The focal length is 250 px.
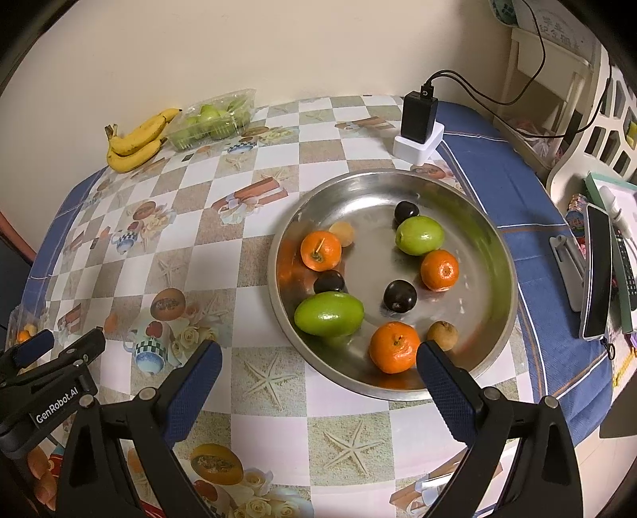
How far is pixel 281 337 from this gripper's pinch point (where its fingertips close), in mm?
87

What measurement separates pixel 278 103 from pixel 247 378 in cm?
52.7

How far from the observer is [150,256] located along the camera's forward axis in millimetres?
271

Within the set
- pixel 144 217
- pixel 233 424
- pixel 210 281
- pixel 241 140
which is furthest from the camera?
pixel 241 140

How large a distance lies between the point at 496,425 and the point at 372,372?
0.437 feet

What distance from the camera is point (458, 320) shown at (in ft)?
0.642

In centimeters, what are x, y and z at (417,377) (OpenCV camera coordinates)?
(7.7, 8.0, 16.6)

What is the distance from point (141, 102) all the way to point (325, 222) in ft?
1.895

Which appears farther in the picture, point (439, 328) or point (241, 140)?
point (241, 140)

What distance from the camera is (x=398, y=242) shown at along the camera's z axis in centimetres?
21.9

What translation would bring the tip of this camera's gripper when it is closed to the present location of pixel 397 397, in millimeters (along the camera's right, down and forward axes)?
(54, 48, 16)

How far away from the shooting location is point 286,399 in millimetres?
181

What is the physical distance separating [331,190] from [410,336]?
167mm

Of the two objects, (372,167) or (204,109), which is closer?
(372,167)

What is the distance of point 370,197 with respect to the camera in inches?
10.35

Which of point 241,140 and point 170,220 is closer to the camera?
point 170,220

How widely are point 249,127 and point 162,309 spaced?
1.215 ft

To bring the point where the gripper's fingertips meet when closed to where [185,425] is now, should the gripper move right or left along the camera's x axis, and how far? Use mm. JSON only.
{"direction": "left", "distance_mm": 49}

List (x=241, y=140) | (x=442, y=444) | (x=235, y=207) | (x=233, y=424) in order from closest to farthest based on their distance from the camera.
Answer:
(x=442, y=444) < (x=233, y=424) < (x=235, y=207) < (x=241, y=140)

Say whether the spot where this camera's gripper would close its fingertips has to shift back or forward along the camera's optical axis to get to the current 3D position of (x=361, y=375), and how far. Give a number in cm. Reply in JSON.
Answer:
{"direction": "forward", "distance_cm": 3.8}

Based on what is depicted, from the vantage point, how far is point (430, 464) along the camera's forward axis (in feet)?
0.445

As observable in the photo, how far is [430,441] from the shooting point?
147 millimetres

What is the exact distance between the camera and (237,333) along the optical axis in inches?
8.36

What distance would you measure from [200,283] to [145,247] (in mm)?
131

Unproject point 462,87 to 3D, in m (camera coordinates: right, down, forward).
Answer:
(0.345, -0.442, 0.374)

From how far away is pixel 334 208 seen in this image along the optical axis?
25.7 centimetres

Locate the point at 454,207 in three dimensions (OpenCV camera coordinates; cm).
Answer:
(15.2, -7.4, 23.4)
